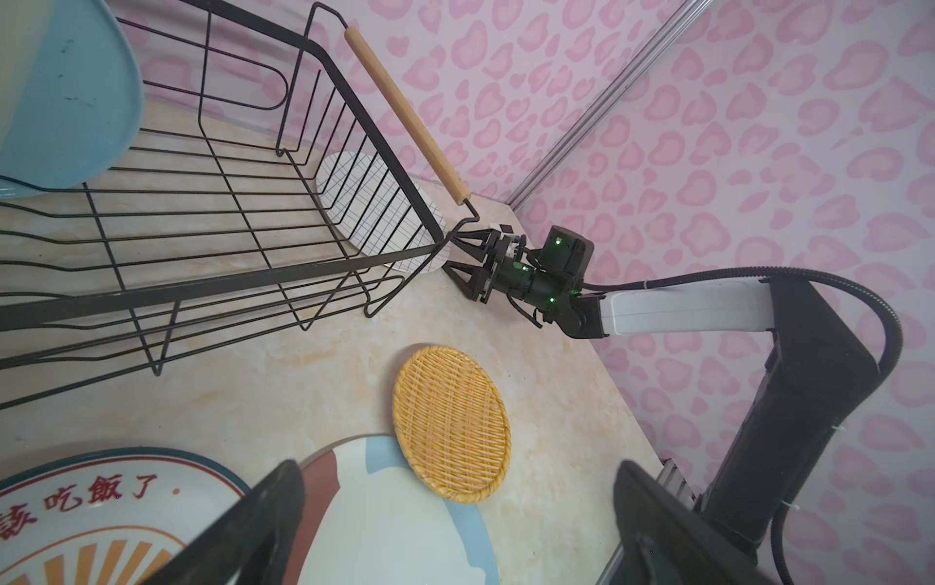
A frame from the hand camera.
**Operator question: is the dish rack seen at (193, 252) to the gripper's left in this view?**
Yep.

**From the camera, how far is the dish rack? Use millimeters.**
337

**How far should the end effector advance along its axis to be level with the wooden handle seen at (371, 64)? Use millimeters.**
386

**Side of the wooden handle with respect to the end effector: left or right?**
left

**I'd like to know the vertical offset, gripper frame, from my fingers' line to the wooden handle. Use millimeters. Count down as positive.**
-138

